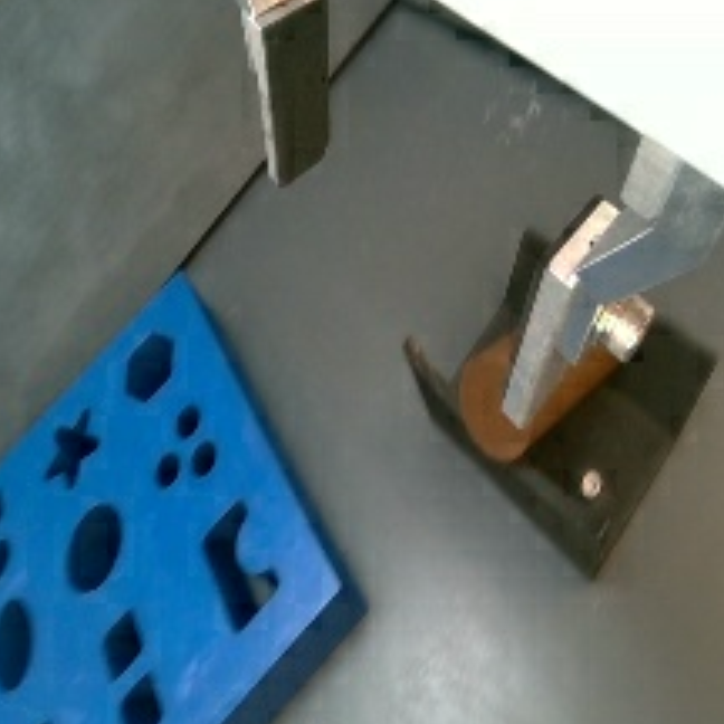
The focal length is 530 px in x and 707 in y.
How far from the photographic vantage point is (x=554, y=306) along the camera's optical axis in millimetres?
107

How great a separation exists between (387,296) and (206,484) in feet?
0.534

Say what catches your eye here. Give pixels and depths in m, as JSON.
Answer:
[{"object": "fixture", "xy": [594, 437], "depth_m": 0.300}, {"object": "board", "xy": [142, 554], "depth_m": 0.318}, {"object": "tabletop", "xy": [413, 571], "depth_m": 0.313}]

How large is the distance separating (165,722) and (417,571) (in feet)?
0.493

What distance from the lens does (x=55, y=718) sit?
298 mm

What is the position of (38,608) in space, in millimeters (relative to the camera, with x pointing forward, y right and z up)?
(329, -204, -117)

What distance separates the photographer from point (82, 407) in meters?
0.381

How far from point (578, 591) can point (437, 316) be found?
161 millimetres

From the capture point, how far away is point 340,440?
361 mm

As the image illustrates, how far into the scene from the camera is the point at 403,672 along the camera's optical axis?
11.62 inches

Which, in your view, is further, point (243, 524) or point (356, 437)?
point (356, 437)

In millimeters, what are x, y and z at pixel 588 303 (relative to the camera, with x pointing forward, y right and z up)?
(105, 46, 9)

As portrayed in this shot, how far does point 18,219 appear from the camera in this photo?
0.425 meters

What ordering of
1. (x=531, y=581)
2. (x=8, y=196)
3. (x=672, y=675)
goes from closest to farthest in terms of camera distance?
(x=672, y=675) < (x=531, y=581) < (x=8, y=196)

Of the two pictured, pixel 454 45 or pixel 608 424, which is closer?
pixel 608 424

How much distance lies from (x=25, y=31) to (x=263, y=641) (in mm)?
402

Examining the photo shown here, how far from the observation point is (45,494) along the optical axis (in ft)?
1.188

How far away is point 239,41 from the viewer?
464 millimetres
